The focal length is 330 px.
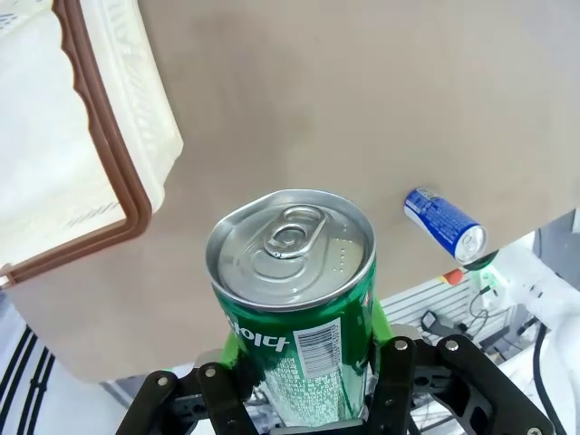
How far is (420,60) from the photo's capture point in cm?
37.0

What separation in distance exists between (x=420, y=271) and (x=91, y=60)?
541 millimetres

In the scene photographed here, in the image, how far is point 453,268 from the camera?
0.548 meters

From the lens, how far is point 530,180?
498 millimetres

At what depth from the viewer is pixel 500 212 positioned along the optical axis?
1.684 ft

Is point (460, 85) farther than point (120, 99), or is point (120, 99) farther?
point (460, 85)

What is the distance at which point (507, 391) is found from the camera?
0.078 m

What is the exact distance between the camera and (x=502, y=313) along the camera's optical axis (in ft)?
2.863

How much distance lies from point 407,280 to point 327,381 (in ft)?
1.527

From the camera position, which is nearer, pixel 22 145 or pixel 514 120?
pixel 22 145

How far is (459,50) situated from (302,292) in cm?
44.7

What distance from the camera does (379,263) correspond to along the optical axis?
1.654ft

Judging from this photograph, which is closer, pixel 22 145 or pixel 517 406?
pixel 517 406

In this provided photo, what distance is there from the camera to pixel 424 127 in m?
0.413

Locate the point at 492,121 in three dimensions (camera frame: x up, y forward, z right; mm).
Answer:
(159, 428, 315)

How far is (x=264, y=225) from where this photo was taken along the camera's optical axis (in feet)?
0.357

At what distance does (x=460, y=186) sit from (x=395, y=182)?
12.4 cm

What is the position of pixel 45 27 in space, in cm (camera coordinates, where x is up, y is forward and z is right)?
(23.1, 25.6, -28.9)

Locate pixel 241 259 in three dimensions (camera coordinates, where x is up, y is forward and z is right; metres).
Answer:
(-0.011, 0.101, -0.015)

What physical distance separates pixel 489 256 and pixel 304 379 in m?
0.771

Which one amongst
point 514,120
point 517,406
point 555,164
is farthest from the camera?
point 555,164

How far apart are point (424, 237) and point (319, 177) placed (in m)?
0.213

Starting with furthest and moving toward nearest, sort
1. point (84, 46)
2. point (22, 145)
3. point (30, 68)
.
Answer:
point (22, 145) > point (30, 68) > point (84, 46)
